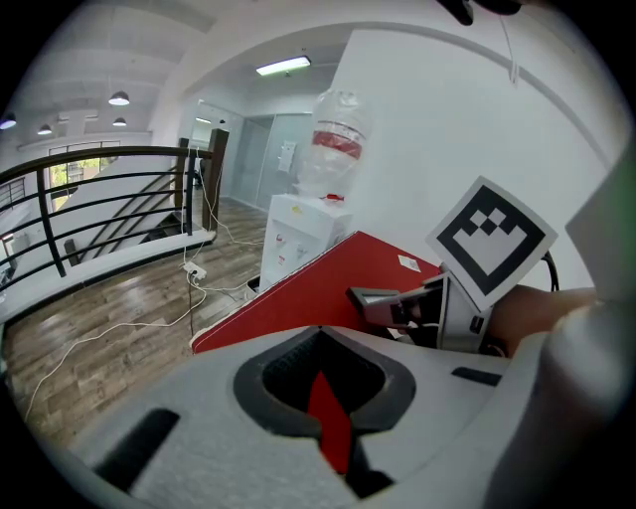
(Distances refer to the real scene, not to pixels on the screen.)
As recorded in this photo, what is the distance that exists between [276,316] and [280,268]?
507 mm

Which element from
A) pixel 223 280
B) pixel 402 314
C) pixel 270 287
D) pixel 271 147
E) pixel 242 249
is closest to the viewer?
pixel 402 314

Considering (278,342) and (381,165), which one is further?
(381,165)

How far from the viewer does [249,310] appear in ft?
0.598

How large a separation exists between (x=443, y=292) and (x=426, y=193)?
29.85 inches

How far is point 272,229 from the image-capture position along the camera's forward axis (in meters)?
0.632

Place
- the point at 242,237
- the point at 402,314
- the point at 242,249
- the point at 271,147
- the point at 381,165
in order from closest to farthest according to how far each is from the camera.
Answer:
the point at 402,314 → the point at 381,165 → the point at 242,249 → the point at 242,237 → the point at 271,147

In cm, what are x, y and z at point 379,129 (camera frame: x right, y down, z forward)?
(30.6, -63.8, 60.7)

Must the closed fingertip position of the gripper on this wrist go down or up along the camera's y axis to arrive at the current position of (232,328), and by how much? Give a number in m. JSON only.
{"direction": "down", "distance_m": 0.034}

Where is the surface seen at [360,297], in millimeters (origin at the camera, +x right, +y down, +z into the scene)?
(59, 63, 209)

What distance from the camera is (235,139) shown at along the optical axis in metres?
3.330

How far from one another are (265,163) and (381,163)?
3577 mm

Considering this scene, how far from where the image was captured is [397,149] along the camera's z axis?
0.603 metres

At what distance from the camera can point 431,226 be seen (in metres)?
0.636

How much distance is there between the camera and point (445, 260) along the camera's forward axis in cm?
8.0

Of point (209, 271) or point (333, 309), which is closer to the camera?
point (333, 309)

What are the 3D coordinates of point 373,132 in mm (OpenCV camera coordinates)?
(277, -626, 623)

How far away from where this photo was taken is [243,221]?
8.523ft

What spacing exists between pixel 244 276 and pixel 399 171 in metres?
1.452

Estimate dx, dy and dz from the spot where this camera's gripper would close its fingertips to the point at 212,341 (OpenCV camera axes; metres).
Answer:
(-0.123, 0.041, 0.018)

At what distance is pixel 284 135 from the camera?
9.473 feet

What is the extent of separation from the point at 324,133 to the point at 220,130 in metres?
1.518

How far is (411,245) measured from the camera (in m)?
0.701

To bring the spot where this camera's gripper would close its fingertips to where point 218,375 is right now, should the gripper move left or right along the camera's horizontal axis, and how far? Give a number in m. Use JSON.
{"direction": "left", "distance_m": 0.052}

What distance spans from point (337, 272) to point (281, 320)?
184mm

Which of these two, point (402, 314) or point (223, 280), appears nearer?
point (402, 314)

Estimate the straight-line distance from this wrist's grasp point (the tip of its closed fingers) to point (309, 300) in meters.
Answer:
0.131
